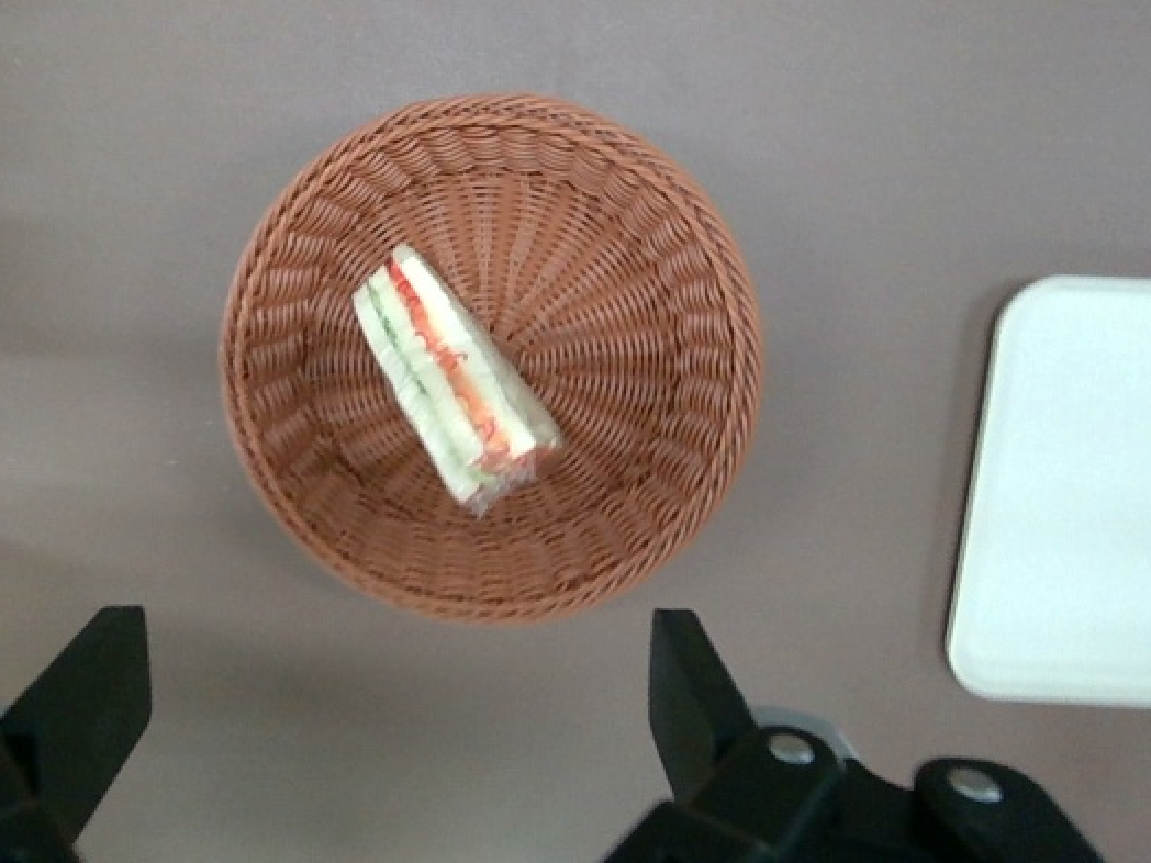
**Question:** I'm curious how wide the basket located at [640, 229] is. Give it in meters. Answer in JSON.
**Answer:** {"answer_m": 0.29}

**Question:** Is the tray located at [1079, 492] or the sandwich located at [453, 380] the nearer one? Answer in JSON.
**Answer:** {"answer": "sandwich"}

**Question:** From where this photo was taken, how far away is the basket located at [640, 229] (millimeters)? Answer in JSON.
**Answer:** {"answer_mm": 481}

